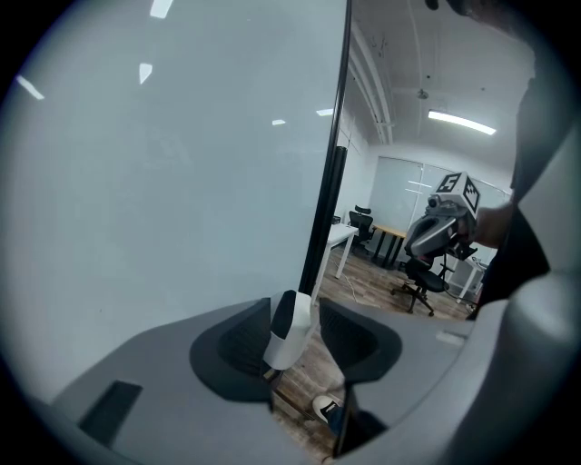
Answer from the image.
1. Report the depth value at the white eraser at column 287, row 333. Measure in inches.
4.9
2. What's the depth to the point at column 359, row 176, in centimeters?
279.3
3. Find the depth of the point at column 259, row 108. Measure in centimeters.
8.3
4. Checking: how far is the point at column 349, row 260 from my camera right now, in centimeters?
251.5
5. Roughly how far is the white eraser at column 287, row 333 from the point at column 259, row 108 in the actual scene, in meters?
0.207
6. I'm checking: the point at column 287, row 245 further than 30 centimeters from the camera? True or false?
false
